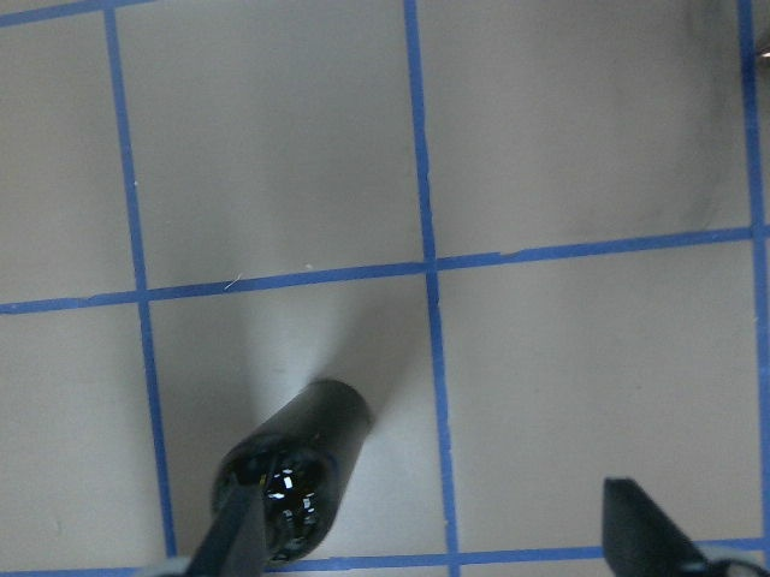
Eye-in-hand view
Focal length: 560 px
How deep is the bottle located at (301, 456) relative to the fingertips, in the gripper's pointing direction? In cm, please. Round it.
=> 15 cm
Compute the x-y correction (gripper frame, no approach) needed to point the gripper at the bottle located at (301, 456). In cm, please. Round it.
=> Left 6 cm / down 5 cm
